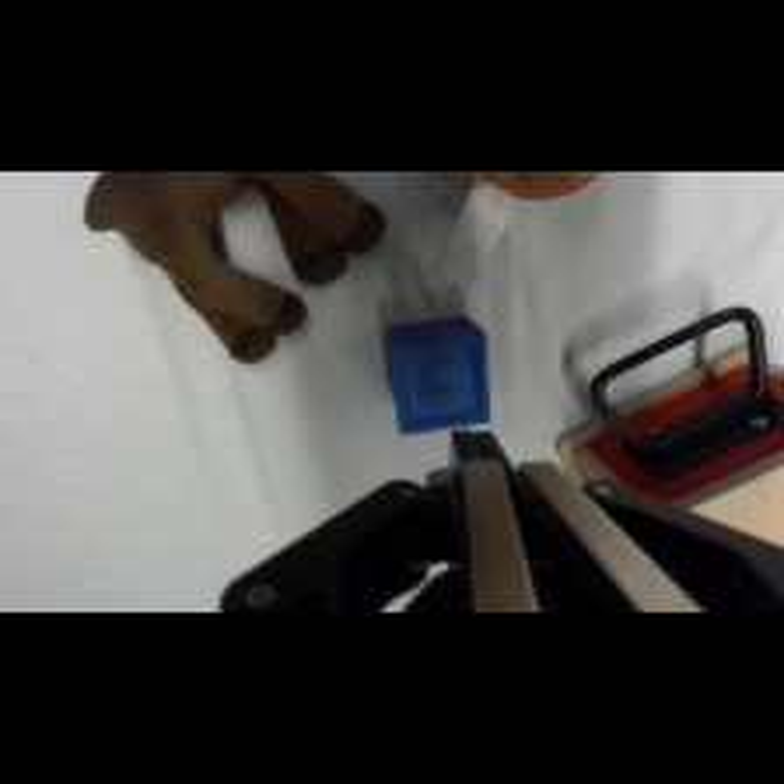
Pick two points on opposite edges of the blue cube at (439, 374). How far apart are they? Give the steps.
Real size ≈ 5.5 cm
Edge pixels: (391, 381), (485, 368)
Apparent size = √((485 - 391)² + (381 - 368)²) = 95 px
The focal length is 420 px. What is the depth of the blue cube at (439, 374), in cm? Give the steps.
Distance from the camera = focal length · real size / apparent size = 420 · 5.5 / 95 = 24.3 cm
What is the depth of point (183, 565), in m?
0.34
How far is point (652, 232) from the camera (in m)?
0.28
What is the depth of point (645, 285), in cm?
28.6
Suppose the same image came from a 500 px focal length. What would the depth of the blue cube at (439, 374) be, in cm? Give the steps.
Distance from the camera = focal length · real size / apparent size = 500 · 5.5 / 95 = 28.9 cm
